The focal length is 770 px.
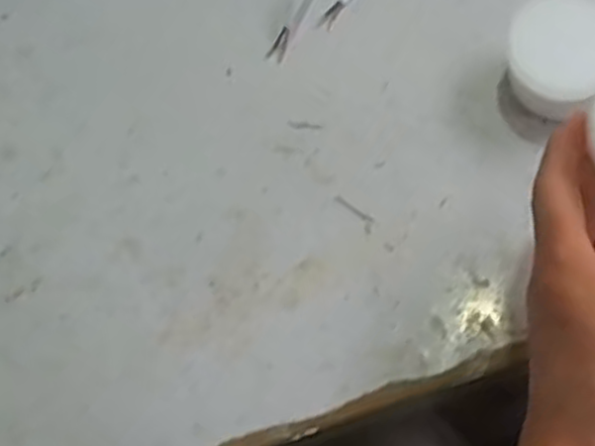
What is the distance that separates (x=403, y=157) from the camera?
42.6cm

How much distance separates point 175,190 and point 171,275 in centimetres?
4.9

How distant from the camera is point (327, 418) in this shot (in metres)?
0.387

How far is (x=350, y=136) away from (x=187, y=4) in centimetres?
13.1

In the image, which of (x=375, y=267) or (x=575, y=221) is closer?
(x=575, y=221)

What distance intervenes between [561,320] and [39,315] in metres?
0.281

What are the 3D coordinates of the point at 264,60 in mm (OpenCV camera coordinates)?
(-17, -94, 464)

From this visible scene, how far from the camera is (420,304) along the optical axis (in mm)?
396

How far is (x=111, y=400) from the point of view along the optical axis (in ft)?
1.346

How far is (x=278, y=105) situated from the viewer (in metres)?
0.452

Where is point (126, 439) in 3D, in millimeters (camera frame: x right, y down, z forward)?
(-84, 109, 401)

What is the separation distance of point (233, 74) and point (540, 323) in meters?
0.252

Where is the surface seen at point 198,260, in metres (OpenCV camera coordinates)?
(-0.051, 0.021, 0.428)

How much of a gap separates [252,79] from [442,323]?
0.182 meters

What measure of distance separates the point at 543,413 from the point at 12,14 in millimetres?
394

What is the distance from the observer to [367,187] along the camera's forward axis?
42.5 cm

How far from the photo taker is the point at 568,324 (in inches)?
10.89

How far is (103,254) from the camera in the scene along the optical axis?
1.447ft

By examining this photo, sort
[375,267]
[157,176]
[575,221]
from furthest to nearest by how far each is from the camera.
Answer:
[157,176] → [375,267] → [575,221]

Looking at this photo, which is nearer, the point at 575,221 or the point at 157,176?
the point at 575,221

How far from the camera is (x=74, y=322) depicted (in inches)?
16.98

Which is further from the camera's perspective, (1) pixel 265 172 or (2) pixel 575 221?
(1) pixel 265 172

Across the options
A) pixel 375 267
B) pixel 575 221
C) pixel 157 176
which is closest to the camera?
pixel 575 221
